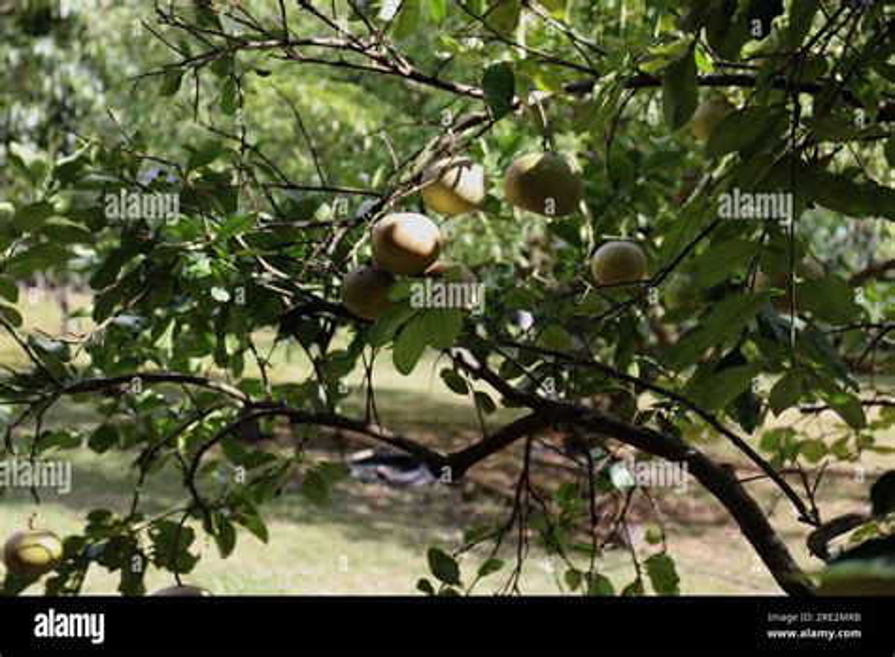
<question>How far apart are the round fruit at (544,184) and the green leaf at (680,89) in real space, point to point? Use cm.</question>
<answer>42.5 centimetres.</answer>
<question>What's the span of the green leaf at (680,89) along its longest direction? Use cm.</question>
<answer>9.5 centimetres.</answer>
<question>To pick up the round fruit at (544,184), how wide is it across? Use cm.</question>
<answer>11.1 centimetres.</answer>
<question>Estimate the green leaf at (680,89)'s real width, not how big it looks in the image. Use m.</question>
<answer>0.041 metres.</answer>
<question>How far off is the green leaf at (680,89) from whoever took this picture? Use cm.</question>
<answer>206.5 centimetres.</answer>
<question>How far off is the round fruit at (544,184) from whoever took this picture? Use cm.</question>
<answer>245.9 centimetres.</answer>
